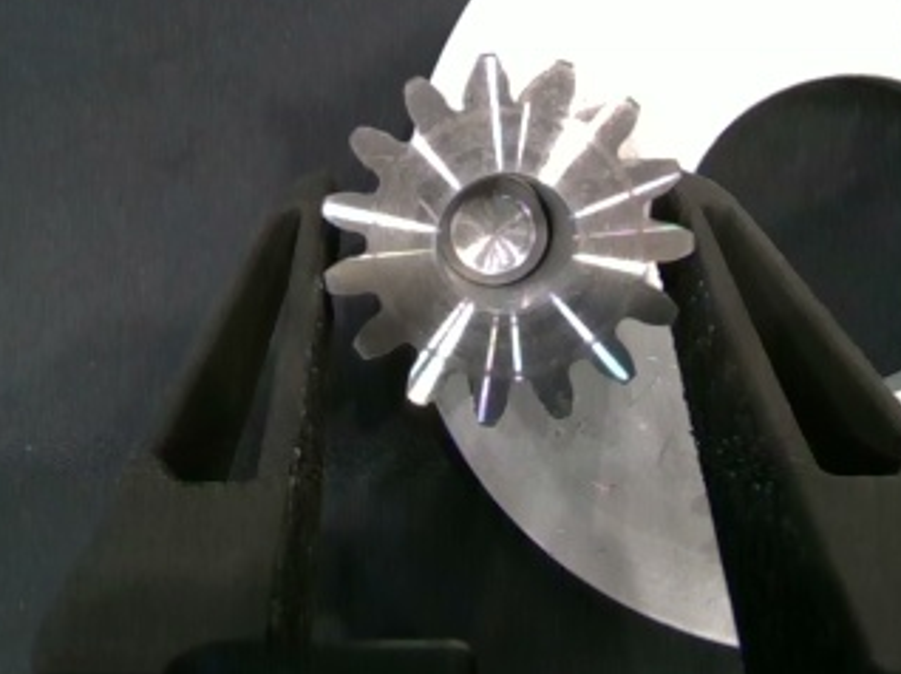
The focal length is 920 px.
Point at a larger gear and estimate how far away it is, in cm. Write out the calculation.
Pixel: (511, 230)
Edges: (500, 65), (513, 388)
Apparent span = √((513 - 500)² + (388 - 65)²) = 323 px
Real span ≈ 3.6 cm
Distance = focal length · real span / apparent span = 920 · 3.6 / 323 = 10.3 cm
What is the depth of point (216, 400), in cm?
8.8
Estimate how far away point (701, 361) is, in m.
0.100
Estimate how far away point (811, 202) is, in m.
0.145
